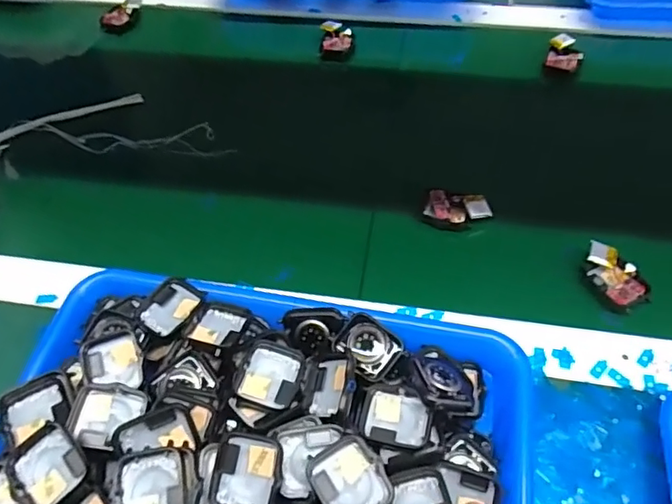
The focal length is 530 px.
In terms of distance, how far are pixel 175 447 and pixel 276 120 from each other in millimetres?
528

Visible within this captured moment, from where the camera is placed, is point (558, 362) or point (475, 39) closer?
point (558, 362)

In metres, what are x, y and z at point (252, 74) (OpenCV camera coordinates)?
(-0.110, -0.237, 0.700)

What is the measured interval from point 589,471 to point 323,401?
0.174 metres

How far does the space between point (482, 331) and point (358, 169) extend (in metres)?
0.449

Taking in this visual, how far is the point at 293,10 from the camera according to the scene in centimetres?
65.1

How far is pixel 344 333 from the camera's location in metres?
0.353

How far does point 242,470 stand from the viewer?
29.7 centimetres

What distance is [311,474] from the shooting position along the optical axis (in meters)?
0.294

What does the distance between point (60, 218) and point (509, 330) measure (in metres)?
0.494

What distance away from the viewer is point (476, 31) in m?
0.611

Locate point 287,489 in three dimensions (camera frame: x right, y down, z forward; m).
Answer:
(-0.027, 0.134, 0.296)

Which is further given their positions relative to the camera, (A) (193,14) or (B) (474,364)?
(A) (193,14)

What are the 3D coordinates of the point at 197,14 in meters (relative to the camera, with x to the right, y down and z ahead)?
(-0.173, -0.297, 0.657)

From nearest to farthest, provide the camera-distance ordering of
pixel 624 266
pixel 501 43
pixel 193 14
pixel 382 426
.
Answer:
1. pixel 382 426
2. pixel 624 266
3. pixel 501 43
4. pixel 193 14

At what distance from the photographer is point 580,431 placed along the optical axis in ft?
1.136

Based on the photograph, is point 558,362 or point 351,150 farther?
point 351,150

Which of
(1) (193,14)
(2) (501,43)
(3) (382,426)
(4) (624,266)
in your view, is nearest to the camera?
(3) (382,426)

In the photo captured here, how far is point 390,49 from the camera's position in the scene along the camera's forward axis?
604mm

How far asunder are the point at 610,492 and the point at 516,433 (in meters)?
0.069

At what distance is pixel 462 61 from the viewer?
601 millimetres

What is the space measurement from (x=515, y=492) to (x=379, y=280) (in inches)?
8.01

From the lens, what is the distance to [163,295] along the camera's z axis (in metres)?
0.380
